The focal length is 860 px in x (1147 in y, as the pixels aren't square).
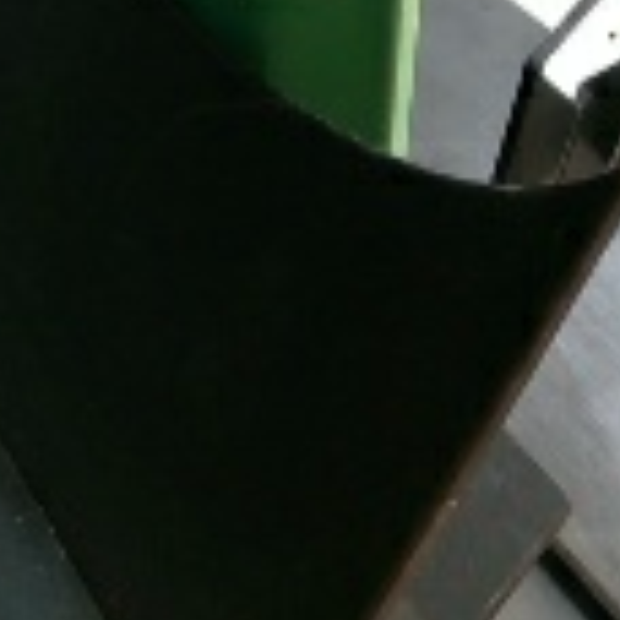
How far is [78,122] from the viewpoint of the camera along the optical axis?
0.129m

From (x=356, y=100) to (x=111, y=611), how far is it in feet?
0.217

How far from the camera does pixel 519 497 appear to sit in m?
0.191

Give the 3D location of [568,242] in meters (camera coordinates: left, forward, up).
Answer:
(-0.029, 0.097, 0.006)

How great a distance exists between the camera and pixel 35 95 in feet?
0.439

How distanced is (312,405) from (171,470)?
2.2 centimetres

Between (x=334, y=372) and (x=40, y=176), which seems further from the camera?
(x=40, y=176)

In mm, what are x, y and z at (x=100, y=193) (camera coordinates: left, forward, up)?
(32, 126, 13)

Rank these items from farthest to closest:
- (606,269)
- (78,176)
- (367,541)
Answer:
(606,269) → (78,176) → (367,541)

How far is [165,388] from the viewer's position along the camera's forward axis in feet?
0.387

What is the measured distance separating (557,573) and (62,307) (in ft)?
0.769

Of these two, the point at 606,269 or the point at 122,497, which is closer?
the point at 122,497

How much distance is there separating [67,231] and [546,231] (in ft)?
0.232

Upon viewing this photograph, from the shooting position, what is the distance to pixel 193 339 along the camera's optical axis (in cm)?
11.7

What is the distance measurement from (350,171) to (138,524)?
0.153 ft

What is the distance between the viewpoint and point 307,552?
4.22 inches

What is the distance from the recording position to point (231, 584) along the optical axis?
0.365 ft

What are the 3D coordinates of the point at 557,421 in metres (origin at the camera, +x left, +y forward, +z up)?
(-0.094, 0.337, -0.032)

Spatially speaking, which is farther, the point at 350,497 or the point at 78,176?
the point at 78,176

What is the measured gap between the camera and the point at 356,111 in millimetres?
131

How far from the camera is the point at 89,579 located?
12.0 cm

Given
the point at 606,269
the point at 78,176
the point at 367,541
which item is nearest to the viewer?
the point at 367,541
